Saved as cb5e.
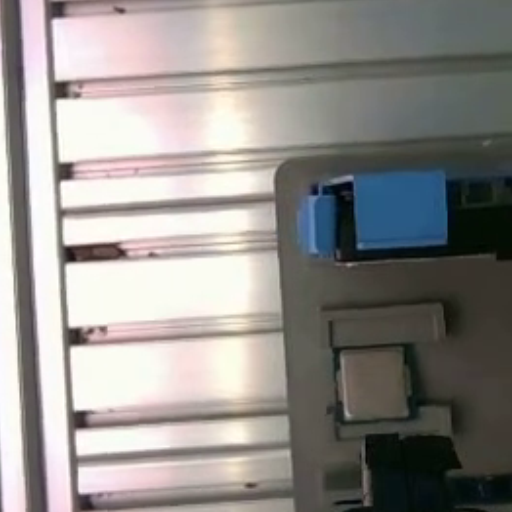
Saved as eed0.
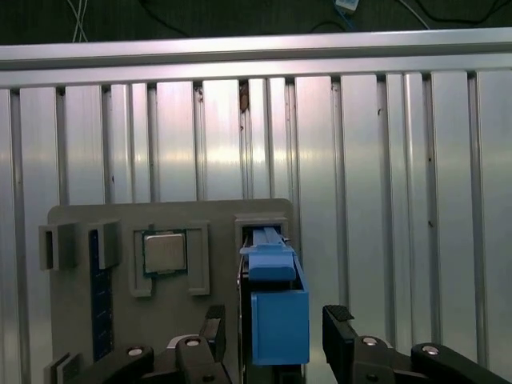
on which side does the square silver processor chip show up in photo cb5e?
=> right
